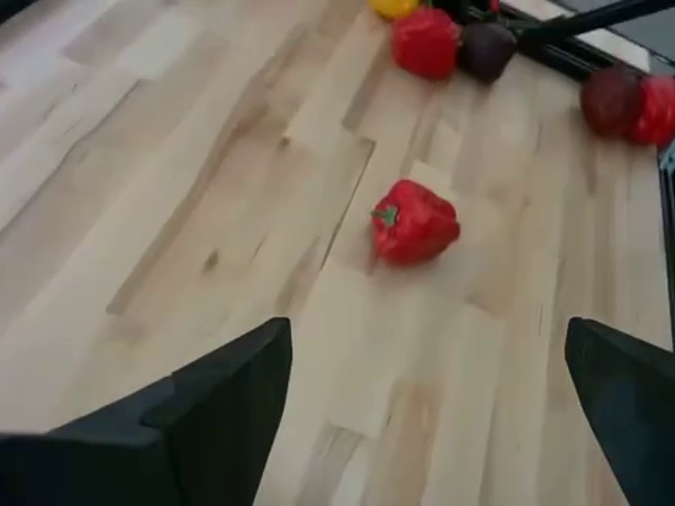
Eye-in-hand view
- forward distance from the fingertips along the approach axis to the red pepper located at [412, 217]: 11 inches.
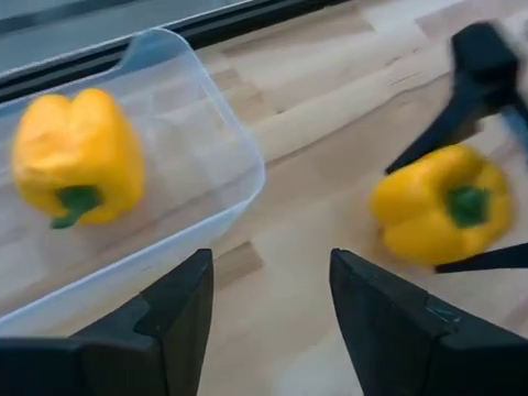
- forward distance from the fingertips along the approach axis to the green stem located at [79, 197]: 4 inches.
